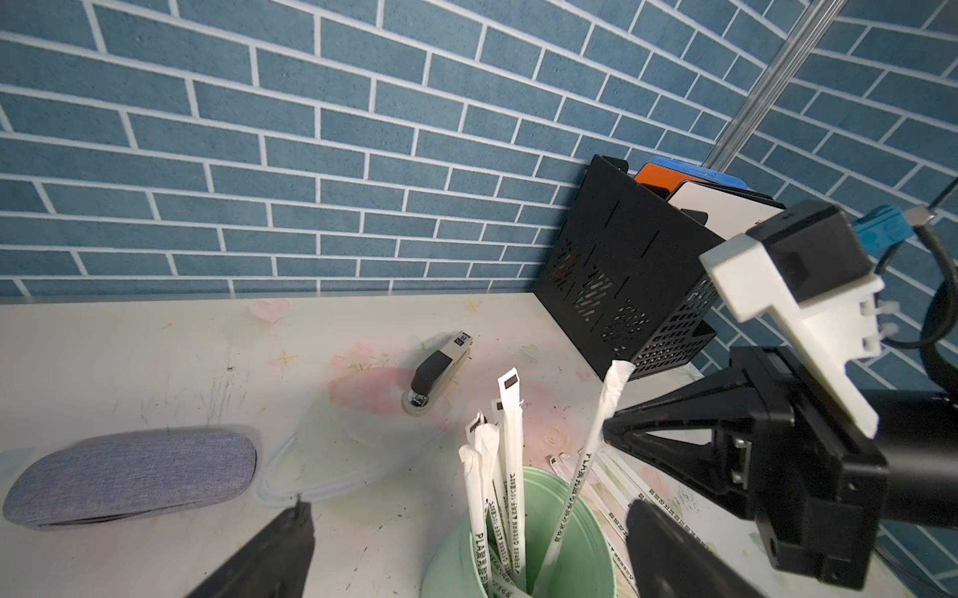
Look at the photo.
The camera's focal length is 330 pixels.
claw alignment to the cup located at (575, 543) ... Right by 0.07m; down by 0.15m
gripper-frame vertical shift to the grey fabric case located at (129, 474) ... Down by 0.15m
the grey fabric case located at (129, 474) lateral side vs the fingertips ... Left
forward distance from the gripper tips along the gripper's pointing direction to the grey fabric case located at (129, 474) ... 0.14m
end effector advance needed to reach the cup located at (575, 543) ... 0.08m
